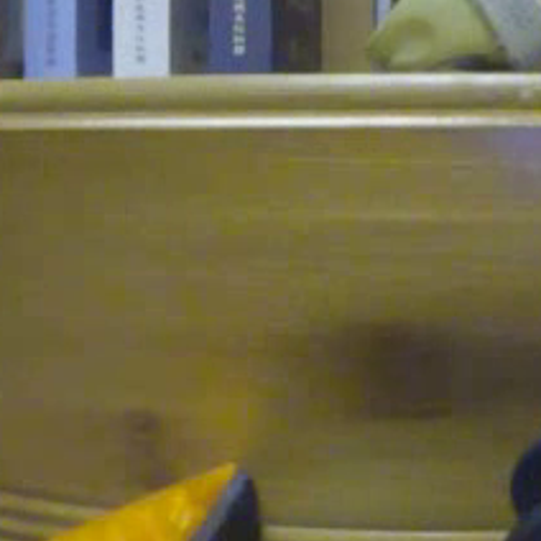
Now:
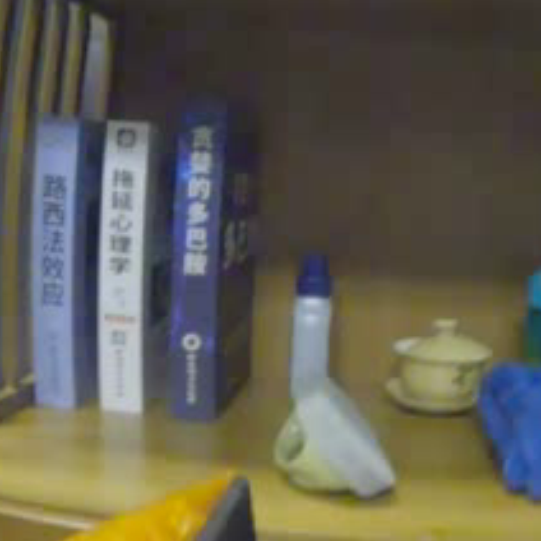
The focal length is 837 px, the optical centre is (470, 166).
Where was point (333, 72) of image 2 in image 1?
out of view
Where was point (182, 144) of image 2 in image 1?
out of view
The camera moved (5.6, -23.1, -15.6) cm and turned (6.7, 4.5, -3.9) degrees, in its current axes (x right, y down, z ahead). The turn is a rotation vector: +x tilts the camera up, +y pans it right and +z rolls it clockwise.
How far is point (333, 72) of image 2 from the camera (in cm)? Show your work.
Match in image 1: out of view, so can't triangulate
Estimated depth ~ 77.3 cm
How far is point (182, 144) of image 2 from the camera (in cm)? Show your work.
Match in image 1: out of view, so can't triangulate
Estimated depth ~ 58.9 cm
